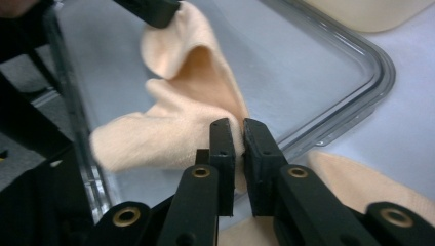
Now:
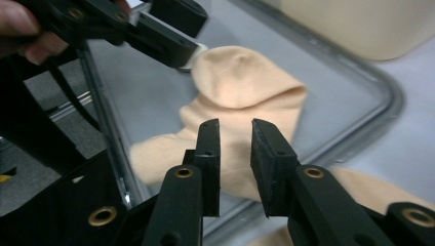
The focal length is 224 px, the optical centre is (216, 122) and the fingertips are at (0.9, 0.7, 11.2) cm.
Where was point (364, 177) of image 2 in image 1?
[343, 162]
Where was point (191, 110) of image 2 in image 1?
[159, 83]
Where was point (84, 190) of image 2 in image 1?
[62, 174]
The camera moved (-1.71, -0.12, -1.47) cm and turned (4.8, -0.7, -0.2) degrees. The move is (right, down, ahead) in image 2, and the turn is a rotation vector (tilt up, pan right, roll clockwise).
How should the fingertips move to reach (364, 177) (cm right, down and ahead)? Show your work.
Same point in image 1: (343, 162)
Lens distortion: small
With the camera's turn undone = (343, 162) rotated by (-4.8, 0.7, 0.2) degrees = (349, 183)
Disparity in x = 349 - 364 = -15 px
Pixels from centre = 349 - 216 = 133 px
Depth = (focal length × move right - pixels from centre × move ahead) / disparity = (224 × (-1.71) - 133 × (-1.47)) / (-15) = (-383.04 - (-195.51)) / (-15) = -187.53 / (-15) = 12.5 cm
Right of the camera = (x - centre x) × depth / focal length = (364 - 216) × 12.5 / 224 = 8.3 cm
Down from the camera = (y - centre y) × depth / focal length = (177 - 122) × 12.5 / 224 = 3.1 cm
Offset = (right, down, depth) - fingertips = (8.3, 3.1, 12.5) - (0.9, 0.7, 11.2) = (7.4, 2.4, 1.3) cm
Is that point where the fingertips would close? no
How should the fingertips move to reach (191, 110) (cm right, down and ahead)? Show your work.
Same point in image 1: (159, 83)
Lens distortion: small
With the camera's turn undone = (159, 83) rotated by (-4.8, 0.7, 0.2) degrees = (163, 102)
Disparity in x = 163 - 191 = -28 px
Pixels from centre = 163 - 216 = -53 px
Depth = (focal length × move right - pixels from centre × move ahead) / disparity = (224 × (-1.71) - (-53) × (-1.47)) / (-28) = (-383.04 - 77.91) / (-28) = -460.95 / (-28) = 16.5 cm
Right of the camera = (x - centre x) × depth / focal length = (191 - 216) × 16.5 / 224 = -1.8 cm
Down from the camera = (y - centre y) × depth / focal length = (110 - 122) × 16.5 / 224 = -0.9 cm
Offset = (right, down, depth) - fingertips = (-1.8, -0.9, 16.5) - (0.9, 0.7, 11.2) = (-2.7, -1.6, 5.3) cm
Is that point where the fingertips would close? no
